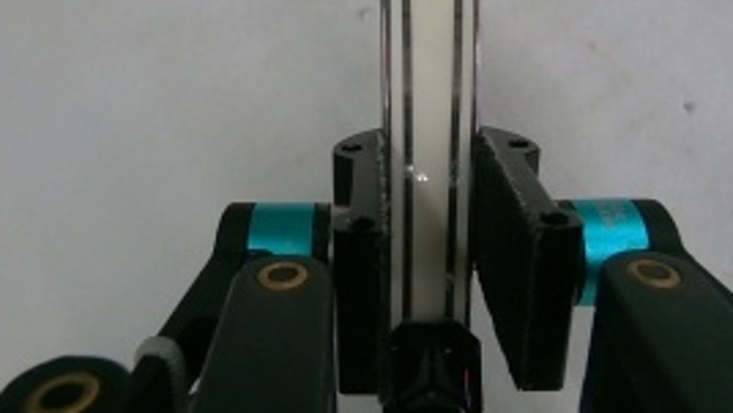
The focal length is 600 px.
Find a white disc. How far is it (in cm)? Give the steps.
Position in the image: (428, 162)
Edge pixels: (384, 125), (474, 125)
Span in the image = 474 - 384 = 90 px
Real span ≈ 1.5 cm
Distance = focal length * real span / span in the image = 600 * 1.5 / 90 = 10.0 cm
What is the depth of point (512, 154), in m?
0.094
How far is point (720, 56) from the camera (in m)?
0.144
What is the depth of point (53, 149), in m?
0.164
